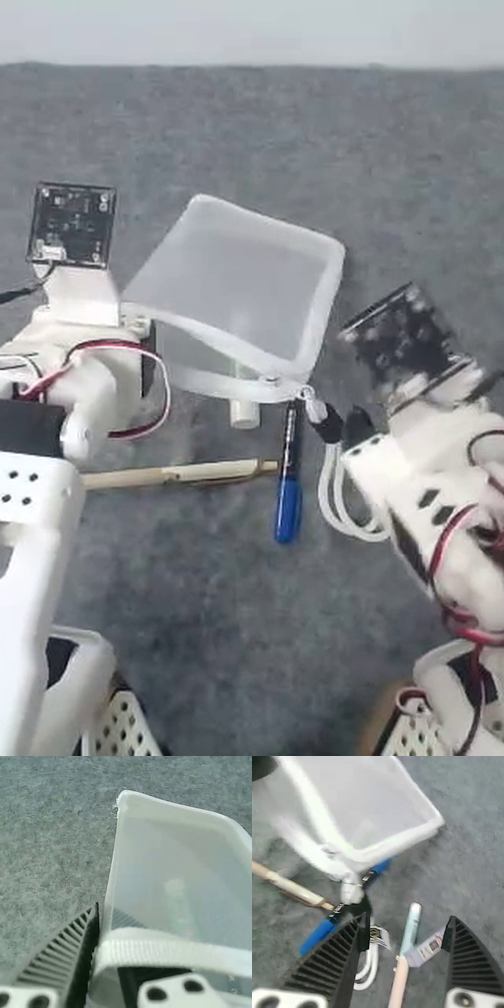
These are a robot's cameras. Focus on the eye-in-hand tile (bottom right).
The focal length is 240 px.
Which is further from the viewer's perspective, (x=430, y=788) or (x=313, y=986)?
(x=430, y=788)

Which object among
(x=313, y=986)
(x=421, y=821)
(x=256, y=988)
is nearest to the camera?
(x=313, y=986)

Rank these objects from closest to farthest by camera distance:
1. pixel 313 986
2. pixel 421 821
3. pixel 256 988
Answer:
1. pixel 313 986
2. pixel 256 988
3. pixel 421 821

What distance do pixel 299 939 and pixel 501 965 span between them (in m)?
0.226

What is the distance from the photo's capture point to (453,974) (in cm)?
8.6

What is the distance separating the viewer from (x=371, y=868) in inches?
11.12

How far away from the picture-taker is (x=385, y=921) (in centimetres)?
26.7

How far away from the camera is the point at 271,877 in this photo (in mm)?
261

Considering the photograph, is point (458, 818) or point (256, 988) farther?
point (458, 818)

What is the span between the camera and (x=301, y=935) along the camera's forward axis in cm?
25.2

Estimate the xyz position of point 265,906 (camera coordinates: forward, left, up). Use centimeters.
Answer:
(25.7, 11.8, -2.6)

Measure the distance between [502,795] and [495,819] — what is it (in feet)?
0.165

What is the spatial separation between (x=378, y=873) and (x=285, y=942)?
12.4 centimetres

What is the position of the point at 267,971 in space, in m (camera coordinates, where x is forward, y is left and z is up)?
(0.238, 0.107, -0.087)

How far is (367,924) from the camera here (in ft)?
0.399

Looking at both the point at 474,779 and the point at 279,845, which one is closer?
the point at 279,845

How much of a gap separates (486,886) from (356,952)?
242mm

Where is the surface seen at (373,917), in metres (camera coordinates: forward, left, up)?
(0.267, 0.004, -0.040)

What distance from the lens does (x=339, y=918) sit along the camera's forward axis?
257mm

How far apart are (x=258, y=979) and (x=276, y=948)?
0.031m

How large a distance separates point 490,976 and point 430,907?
0.198 metres

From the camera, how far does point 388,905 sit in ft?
0.897

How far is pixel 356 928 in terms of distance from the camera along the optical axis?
0.386 ft
